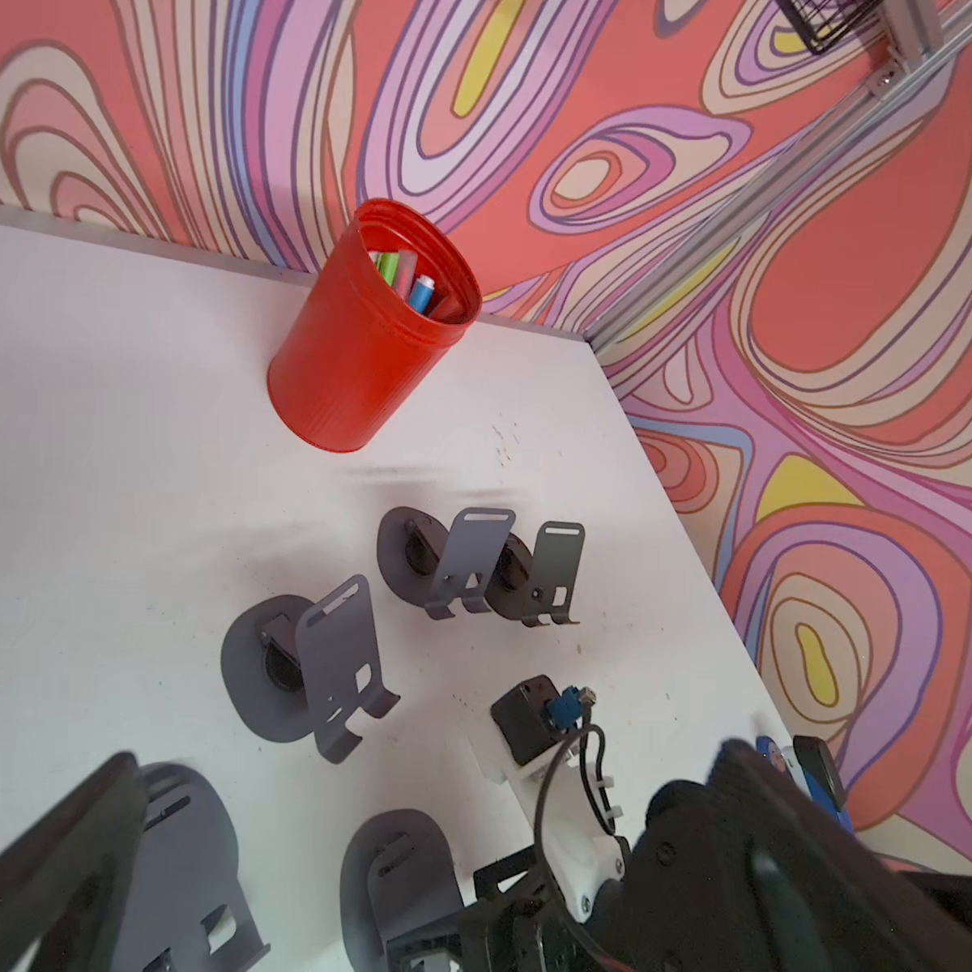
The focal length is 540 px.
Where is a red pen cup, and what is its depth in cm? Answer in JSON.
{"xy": [359, 352], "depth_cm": 37.8}
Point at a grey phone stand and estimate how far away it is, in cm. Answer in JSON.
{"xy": [300, 650], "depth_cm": 28.5}
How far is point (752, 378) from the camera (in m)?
0.73
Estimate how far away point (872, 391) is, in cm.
63.2
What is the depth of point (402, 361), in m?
0.38
